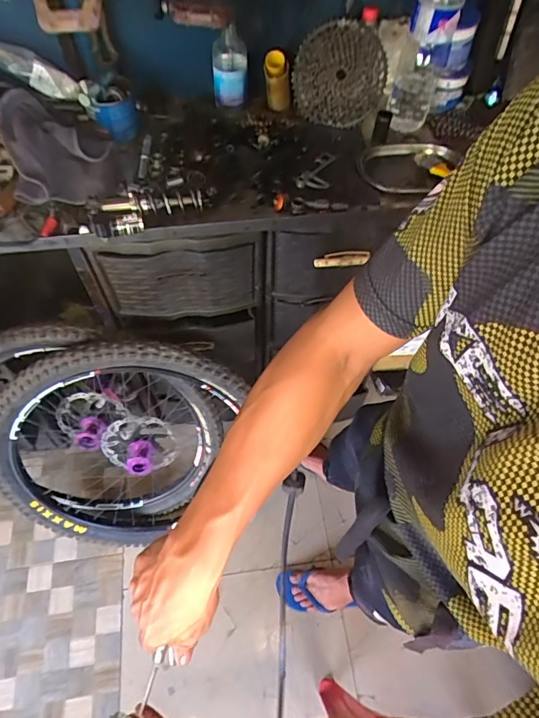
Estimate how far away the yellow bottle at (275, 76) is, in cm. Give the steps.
Edge pixels: (274, 49), (279, 112)
Actual span ≈ 13.7 cm
Apparent span = √((279 − 274)² + (112 − 49)²) = 63 px
Focal length ≈ 450 px
Depth = focal length × actual span ÷ apparent span = 450 × 13.7 ÷ 63 = 97.9 cm
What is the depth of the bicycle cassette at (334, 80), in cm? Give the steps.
Edge pixels: (342, 18), (342, 128)
Actual span ≈ 22.6 cm
Apparent span = 128 − 18 = 110 px
Depth = focal length × actual span ÷ apparent span = 450 × 22.6 ÷ 110 = 92.5 cm
